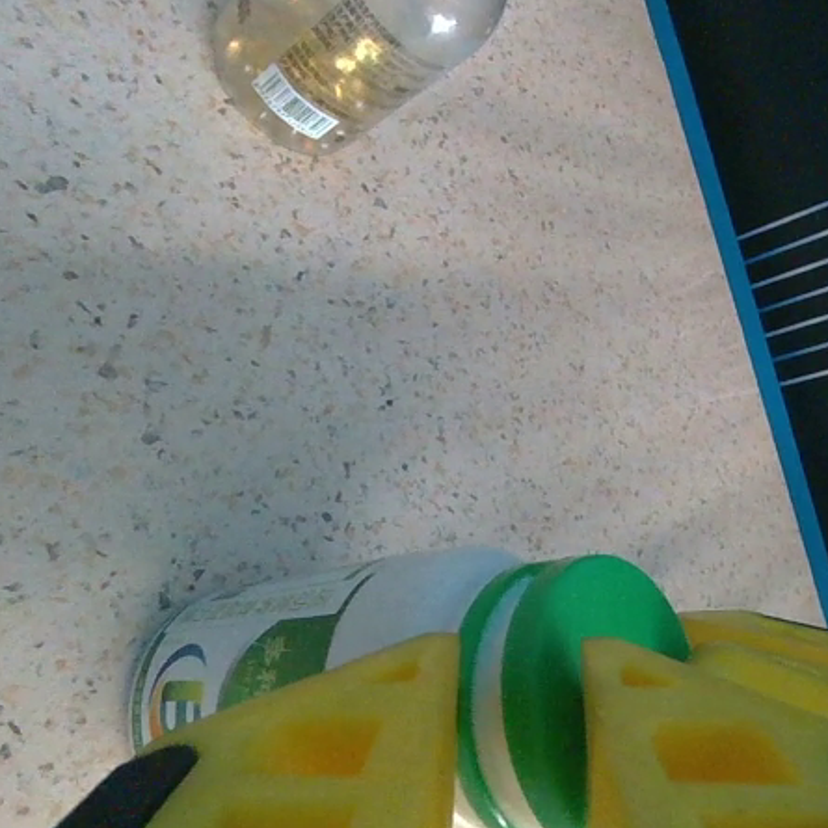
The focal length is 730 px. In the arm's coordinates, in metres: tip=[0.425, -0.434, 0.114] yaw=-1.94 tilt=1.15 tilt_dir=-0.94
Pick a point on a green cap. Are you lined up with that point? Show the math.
Green cap: pixel (562, 683)
Where the gripper would land if it went straight down: (515, 678)
Gap right in the picture ≈ 0.002 m
Gap up in the picture ≈ 0.000 m
Picture right, in the arm's axes = (cos(yaw), sin(yaw)) = (cos(-1.94), sin(-1.94)) = (-0.361, -0.933)
Picture up, in the arm's axes = (-sin(yaw), cos(yaw)) = (0.933, -0.361)
Move = gap right × picture right + gap up × picture up = 0.002 × (-0.361, -0.933) + 0.000 × (0.933, -0.361) = (-0.001, -0.002) m
Target = tip + move = (0.425, -0.434) + (-0.001, -0.002) = (0.424, -0.436) m
Length of the move = √((-0.001)² + (-0.002)²) = 0.002 m
Lined up (within 0.02 m)? 0.002 < 0.02, so yes
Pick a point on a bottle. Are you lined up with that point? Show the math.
Bottle: pixel (265, 646)
Where the gripper would land if it went straight down: (515, 678)
Gap right in the picture ≈ -0.005 m
Gap up in the picture ≈ 0.007 m
Picture right, in the arm's axes = (cos(yaw), sin(yaw)) = (cos(-1.94), sin(-1.94)) = (-0.361, -0.933)
Picture up, in the arm's axes = (-sin(yaw), cos(yaw)) = (0.933, -0.361)
Move = gap right × picture right + gap up × picture up = -0.005 × (-0.361, -0.933) + 0.007 × (0.933, -0.361) = (0.008, 0.002) m
Target = tip + move = (0.425, -0.434) + (0.008, 0.002) = (0.433, -0.432) m
Length of the move = √(0.008² + 0.002²) = 0.008 m
Lined up (within 0.02 m)? 0.008 < 0.02, so yes
